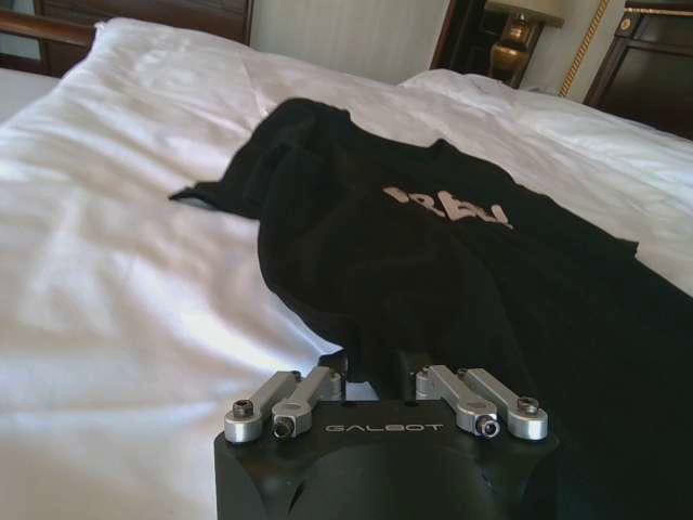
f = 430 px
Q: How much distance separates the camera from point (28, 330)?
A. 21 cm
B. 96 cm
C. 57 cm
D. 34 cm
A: A
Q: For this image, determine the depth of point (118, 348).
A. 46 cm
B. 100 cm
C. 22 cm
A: C
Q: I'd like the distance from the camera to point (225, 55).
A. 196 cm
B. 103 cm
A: B
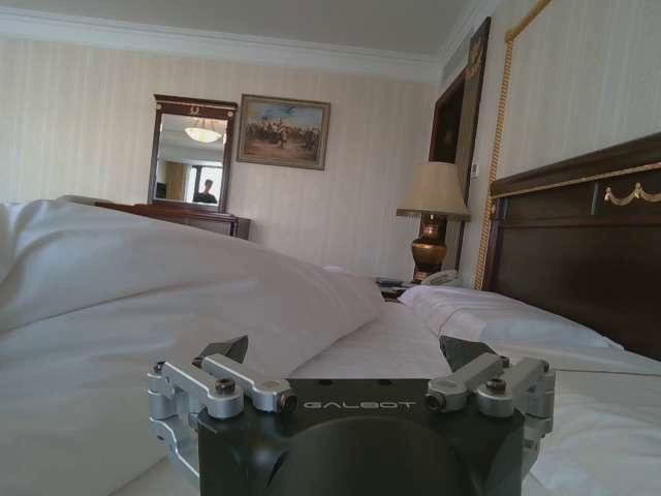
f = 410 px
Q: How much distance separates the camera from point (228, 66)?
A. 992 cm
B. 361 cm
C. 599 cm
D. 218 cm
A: B
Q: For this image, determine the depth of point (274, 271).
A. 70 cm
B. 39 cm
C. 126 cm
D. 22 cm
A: A
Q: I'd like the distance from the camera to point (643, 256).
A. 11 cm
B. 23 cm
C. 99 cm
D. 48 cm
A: C
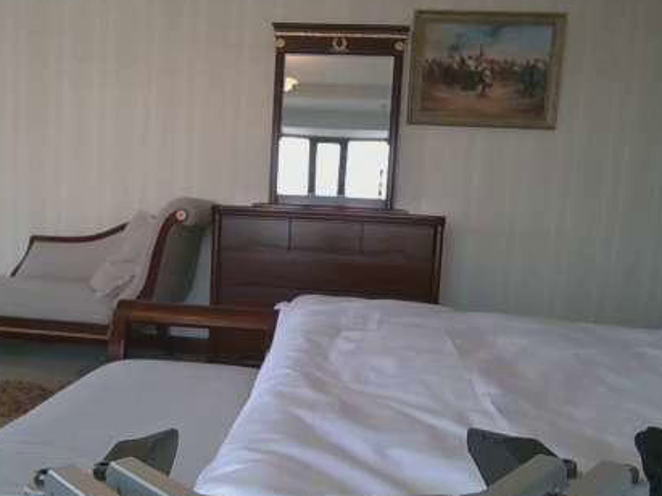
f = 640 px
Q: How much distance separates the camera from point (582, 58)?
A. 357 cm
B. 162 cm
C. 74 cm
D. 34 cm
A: A
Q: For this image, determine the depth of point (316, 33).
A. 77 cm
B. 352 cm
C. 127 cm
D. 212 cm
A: B
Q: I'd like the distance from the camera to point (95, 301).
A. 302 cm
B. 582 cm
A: A
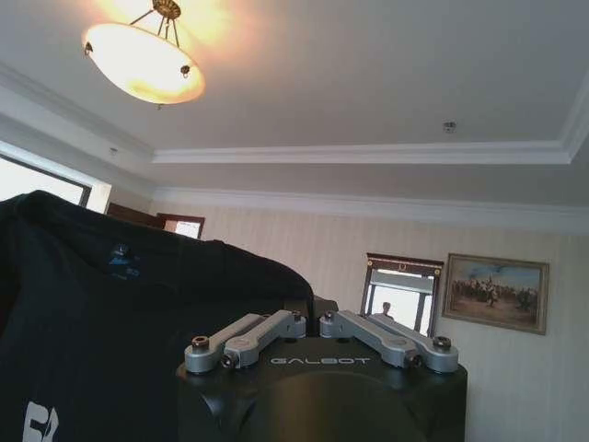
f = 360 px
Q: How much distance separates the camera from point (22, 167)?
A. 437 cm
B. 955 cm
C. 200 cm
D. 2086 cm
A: A
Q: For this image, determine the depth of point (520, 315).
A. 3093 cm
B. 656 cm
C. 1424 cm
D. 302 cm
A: D
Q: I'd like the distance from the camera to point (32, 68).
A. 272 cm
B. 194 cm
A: A
